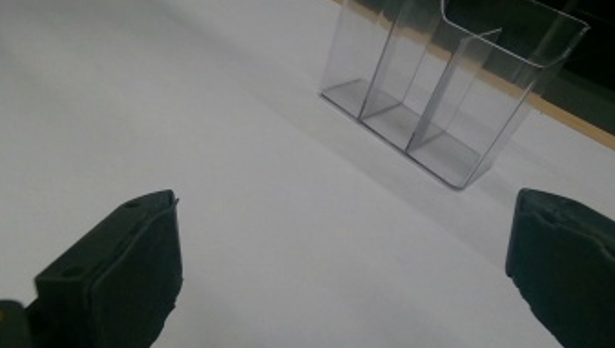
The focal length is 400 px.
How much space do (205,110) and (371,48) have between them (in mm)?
112

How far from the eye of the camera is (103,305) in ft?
0.199

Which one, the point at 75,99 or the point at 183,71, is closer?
the point at 75,99

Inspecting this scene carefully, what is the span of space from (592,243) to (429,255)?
0.139 meters

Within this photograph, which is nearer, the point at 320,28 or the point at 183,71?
the point at 183,71

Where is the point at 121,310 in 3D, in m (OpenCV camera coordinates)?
(-0.031, 0.023, 0.066)

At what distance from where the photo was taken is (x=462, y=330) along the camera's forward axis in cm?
17.2

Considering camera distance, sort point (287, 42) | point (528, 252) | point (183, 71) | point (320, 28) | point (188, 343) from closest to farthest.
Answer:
1. point (528, 252)
2. point (188, 343)
3. point (183, 71)
4. point (287, 42)
5. point (320, 28)

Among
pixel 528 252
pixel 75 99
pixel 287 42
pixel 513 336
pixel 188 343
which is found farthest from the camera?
pixel 287 42

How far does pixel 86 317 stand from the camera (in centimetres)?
5.9

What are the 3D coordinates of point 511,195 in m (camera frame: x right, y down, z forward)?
(0.135, 0.014, 0.261)

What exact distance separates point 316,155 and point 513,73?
0.376ft

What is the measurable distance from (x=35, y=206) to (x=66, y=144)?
4.3cm

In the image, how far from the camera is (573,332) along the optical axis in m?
0.071

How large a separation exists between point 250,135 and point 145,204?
0.534 feet

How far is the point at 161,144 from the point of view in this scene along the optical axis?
0.217 meters

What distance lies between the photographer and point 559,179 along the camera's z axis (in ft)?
0.960

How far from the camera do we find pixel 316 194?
21.7 cm

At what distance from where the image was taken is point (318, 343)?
15.2cm

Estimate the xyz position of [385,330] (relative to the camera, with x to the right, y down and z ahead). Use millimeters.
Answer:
(33, 65, 163)

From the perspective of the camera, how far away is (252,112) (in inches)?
10.32

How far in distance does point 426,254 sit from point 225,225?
4.01 inches

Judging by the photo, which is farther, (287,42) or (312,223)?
(287,42)
